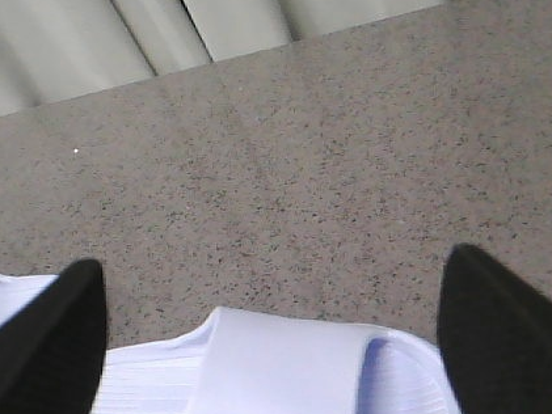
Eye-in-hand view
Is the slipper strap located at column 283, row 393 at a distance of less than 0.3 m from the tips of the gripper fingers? Yes
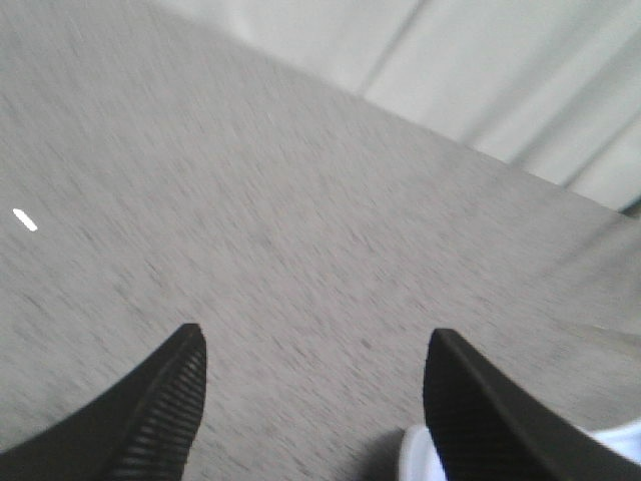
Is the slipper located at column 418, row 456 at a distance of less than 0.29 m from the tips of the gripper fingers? Yes
